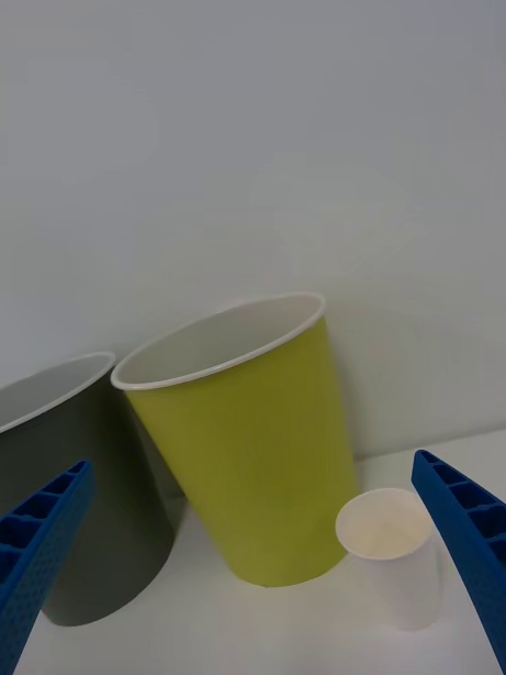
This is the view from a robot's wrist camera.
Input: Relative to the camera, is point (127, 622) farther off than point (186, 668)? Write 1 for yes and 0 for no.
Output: 1
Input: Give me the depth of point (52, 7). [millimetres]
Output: 418
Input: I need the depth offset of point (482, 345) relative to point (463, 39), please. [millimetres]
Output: 91
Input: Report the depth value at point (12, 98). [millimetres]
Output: 449
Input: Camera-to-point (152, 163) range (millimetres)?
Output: 453
